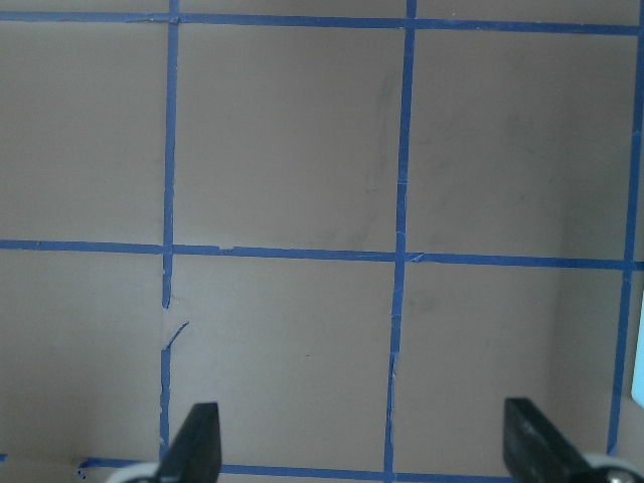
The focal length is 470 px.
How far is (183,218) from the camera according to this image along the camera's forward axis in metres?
0.491

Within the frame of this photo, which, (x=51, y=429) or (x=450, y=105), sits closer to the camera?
(x=450, y=105)

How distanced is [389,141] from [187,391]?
13.57 inches

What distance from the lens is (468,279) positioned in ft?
1.610

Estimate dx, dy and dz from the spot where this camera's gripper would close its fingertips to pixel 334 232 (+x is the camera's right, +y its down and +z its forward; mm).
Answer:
(-4, -66, 330)

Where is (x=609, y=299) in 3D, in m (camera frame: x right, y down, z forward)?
(0.297, 0.064, 0.489)

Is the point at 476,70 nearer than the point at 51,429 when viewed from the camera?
Yes

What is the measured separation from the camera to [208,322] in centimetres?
49.9

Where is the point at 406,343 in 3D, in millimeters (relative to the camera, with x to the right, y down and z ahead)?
(83, 112, 497)

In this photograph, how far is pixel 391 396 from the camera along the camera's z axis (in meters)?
0.501

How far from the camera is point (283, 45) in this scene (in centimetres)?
47.7

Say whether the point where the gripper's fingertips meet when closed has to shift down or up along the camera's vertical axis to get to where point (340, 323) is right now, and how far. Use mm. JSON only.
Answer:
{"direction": "down", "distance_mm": 31}

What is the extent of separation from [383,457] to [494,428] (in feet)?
0.405

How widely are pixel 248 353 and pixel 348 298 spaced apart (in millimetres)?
124

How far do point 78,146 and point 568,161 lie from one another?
0.510 m

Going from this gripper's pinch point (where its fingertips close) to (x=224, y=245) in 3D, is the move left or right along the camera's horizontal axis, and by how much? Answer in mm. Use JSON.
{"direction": "left", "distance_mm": 120}

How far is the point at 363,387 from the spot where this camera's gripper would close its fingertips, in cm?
35.7

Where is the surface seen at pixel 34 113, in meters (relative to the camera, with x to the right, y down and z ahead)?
(-0.308, -0.132, 0.487)

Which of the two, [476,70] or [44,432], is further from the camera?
[44,432]

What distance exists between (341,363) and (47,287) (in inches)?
12.87

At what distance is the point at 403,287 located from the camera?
1.616ft

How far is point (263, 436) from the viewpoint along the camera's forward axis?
0.507m

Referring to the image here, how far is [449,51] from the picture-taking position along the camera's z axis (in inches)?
18.68

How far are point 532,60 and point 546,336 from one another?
287mm

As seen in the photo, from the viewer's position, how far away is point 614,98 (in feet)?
1.557
